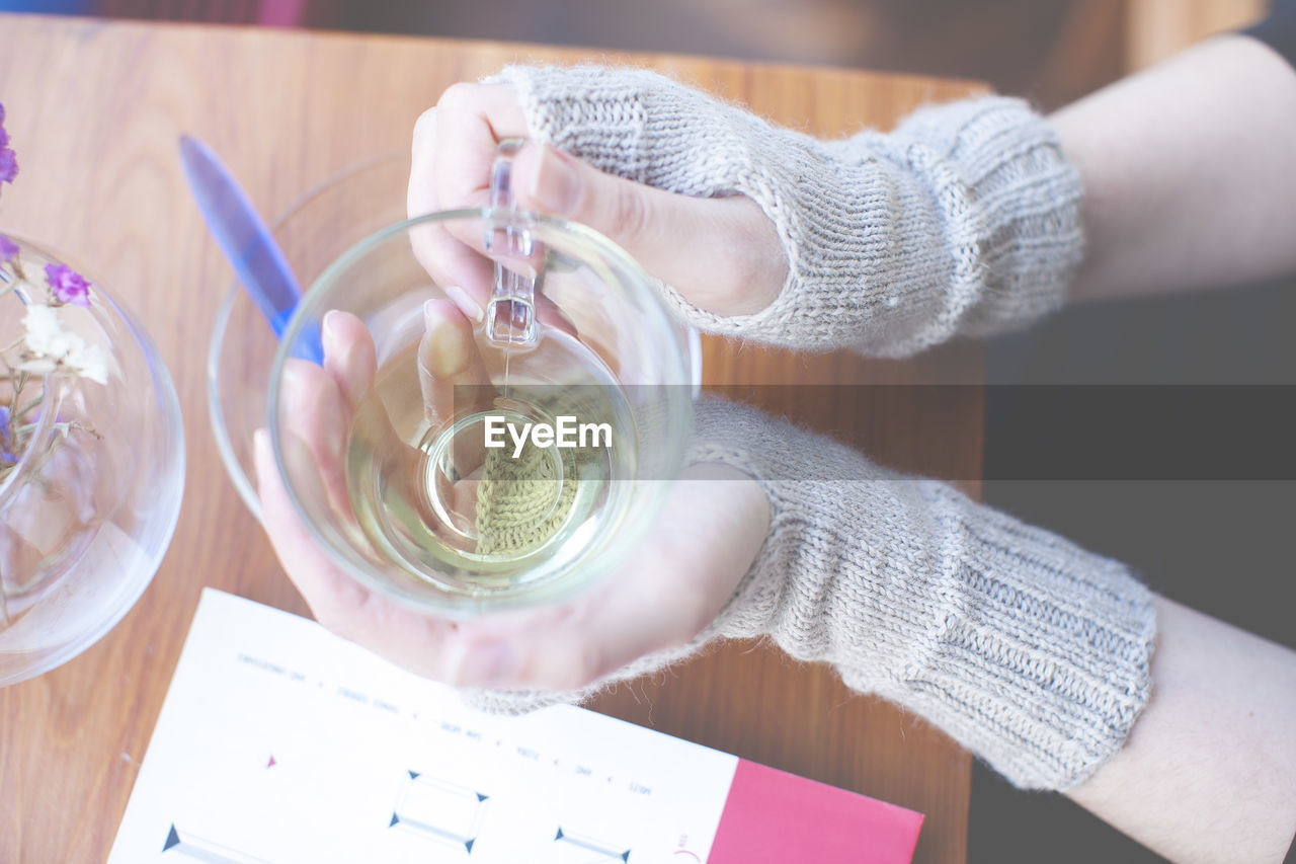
- range to the blue spoon near x=245, y=244: 29.8 centimetres.
- lens-to-glass teacup near x=495, y=435 distance: 26.9 centimetres.
- the knitted fingerless glove near x=926, y=608 camera distance: 27.4 centimetres.
- depth at the point at x=100, y=360: 24.5 centimetres.
